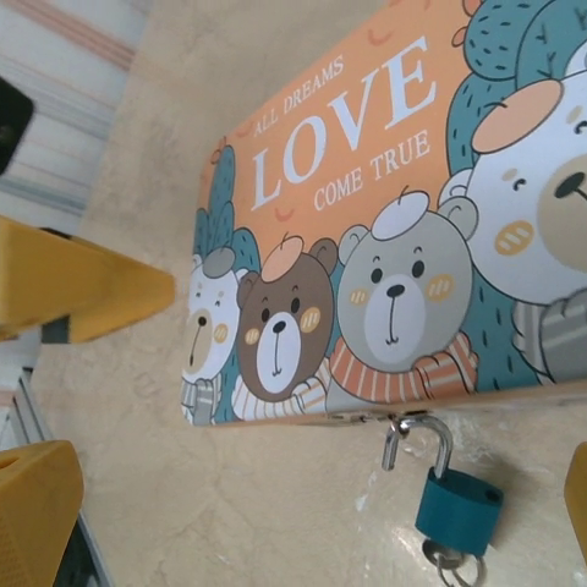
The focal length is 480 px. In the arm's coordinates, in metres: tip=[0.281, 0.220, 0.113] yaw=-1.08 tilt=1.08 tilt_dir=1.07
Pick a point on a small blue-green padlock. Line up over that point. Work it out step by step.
Small blue-green padlock: pixel (459, 508)
Going straight down, the gripper lands at: (539, 473)
Offset right in the image ≈ -0.019 m
Offset up in the image ≈ -0.010 m
Image right, in the arm's axes = (cos(yaw), sin(yaw)) = (cos(-1.08), sin(-1.08)) = (0.471, -0.882)
Image up, in the arm's axes = (-sin(yaw), cos(yaw)) = (0.882, 0.471)
Move = offset right · image right + offset up · image up = -0.019 · (0.471, -0.882) + (-0.010) · (0.882, 0.471) = (-0.018, 0.012) m
Goal = tip + move = (0.281, 0.220) + (-0.018, 0.012) = (0.263, 0.232) m
Length of the move = √((-0.018)² + 0.012²) = 0.022 m
Lined up before moving (within 0.02 m)? 0.022 ≥ 0.02, so no
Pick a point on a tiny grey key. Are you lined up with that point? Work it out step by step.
Tiny grey key: pixel (456, 566)
Going straight down, the gripper lands at: (539, 473)
Offset right in the image ≈ -0.036 m
Offset up in the image ≈ -0.031 m
Image right, in the arm's axes = (cos(yaw), sin(yaw)) = (cos(-1.08), sin(-1.08)) = (0.471, -0.882)
Image up, in the arm's axes = (-sin(yaw), cos(yaw)) = (0.882, 0.471)
Move = offset right · image right + offset up · image up = -0.036 · (0.471, -0.882) + (-0.031) · (0.882, 0.471) = (-0.044, 0.017) m
Goal = tip + move = (0.281, 0.220) + (-0.044, 0.017) = (0.237, 0.237) m
Length of the move = √((-0.044)² + 0.017²) = 0.047 m
Lined up (within 0.02 m)? 0.047 ≥ 0.02, so no
